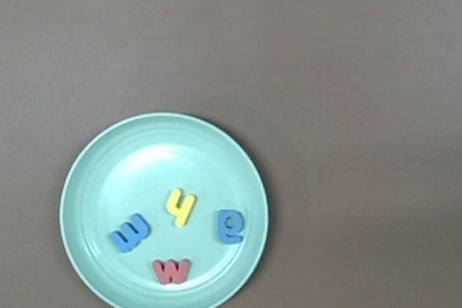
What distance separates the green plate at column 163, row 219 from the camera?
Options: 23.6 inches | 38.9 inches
23.6 inches

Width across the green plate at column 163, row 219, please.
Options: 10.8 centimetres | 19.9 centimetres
19.9 centimetres

